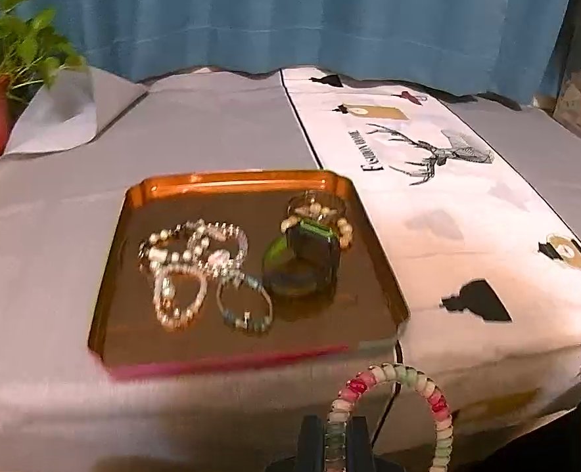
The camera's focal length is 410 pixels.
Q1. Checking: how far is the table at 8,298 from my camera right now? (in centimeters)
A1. 32.9 cm from the camera.

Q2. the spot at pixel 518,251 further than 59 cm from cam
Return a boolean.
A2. False

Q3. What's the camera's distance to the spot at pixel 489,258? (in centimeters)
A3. About 39.4 cm.

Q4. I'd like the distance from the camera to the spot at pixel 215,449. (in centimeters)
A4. Depth: 31.7 cm.

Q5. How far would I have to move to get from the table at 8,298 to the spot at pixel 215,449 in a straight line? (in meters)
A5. I get 0.253 m.

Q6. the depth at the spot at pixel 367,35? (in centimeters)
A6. Approximately 70.8 cm.

